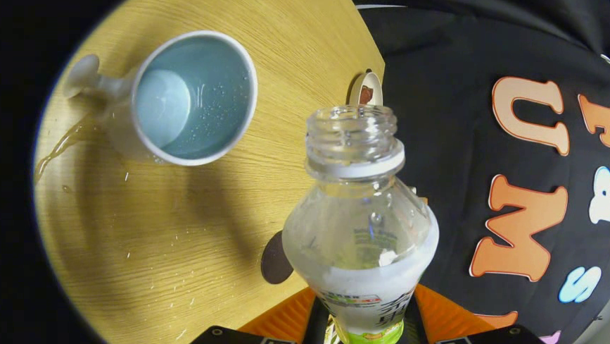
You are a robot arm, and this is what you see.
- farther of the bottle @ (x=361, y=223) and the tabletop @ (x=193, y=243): the tabletop
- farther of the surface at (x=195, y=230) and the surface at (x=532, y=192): the surface at (x=532, y=192)
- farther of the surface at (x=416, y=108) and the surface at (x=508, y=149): the surface at (x=416, y=108)
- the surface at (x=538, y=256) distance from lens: 37.5 centimeters
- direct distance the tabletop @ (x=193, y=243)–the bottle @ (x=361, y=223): 24.5 centimeters
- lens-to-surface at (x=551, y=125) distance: 40.9 centimeters
